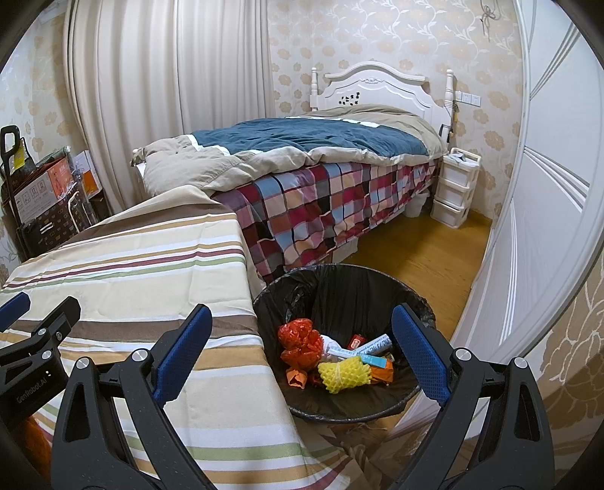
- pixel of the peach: Peach not found
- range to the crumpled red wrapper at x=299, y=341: 32 cm
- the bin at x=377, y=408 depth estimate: 20 cm
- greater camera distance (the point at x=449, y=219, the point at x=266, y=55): The point at x=266, y=55
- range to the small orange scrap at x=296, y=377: 30 cm
